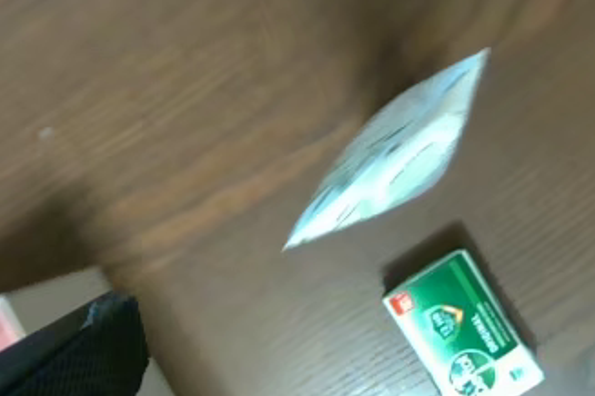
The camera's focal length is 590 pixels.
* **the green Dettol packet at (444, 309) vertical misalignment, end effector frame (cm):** 16 down
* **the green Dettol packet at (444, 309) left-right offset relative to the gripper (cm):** 4 to the right
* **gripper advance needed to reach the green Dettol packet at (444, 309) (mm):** 191
